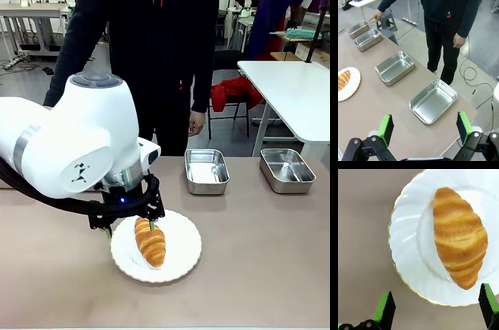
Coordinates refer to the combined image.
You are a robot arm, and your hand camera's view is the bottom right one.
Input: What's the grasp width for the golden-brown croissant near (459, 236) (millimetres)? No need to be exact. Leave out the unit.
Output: 69
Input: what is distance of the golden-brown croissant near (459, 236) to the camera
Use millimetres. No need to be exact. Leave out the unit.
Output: 173
